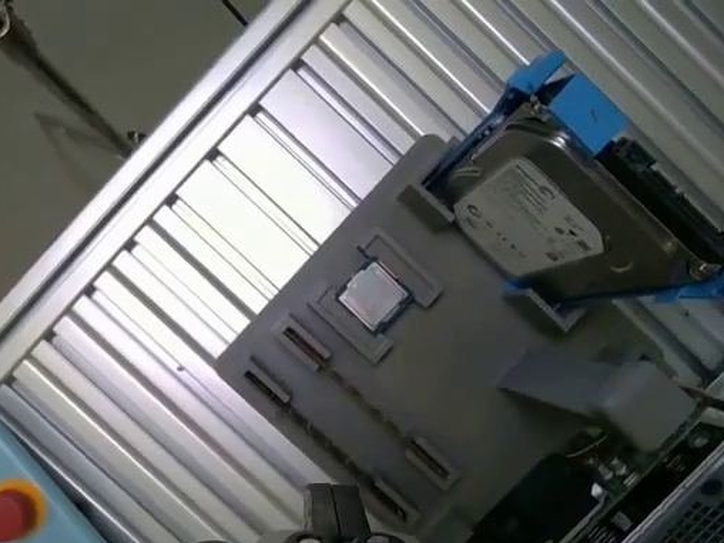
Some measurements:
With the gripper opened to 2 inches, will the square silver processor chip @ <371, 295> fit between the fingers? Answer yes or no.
yes
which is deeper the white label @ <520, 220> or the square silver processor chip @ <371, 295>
square silver processor chip
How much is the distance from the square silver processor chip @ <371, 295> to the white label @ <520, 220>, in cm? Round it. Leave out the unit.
10
